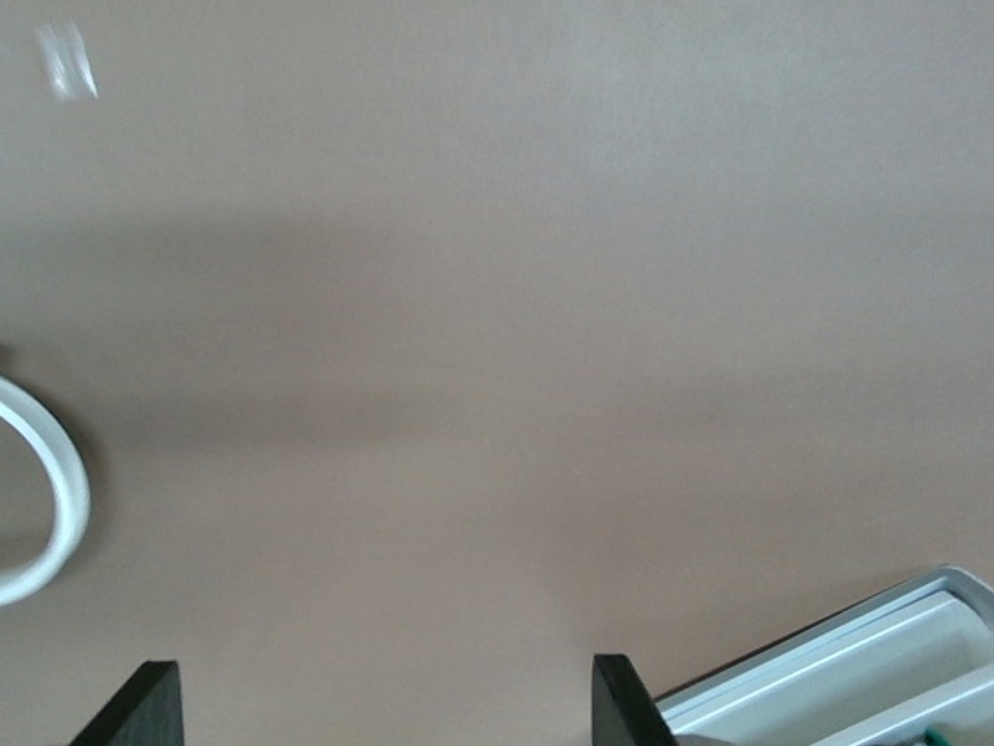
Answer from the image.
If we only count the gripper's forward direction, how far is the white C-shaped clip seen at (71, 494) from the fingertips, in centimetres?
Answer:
26.4
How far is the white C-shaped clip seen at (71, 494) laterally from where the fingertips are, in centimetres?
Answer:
left: 21.5
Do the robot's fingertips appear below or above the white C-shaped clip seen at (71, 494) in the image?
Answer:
below
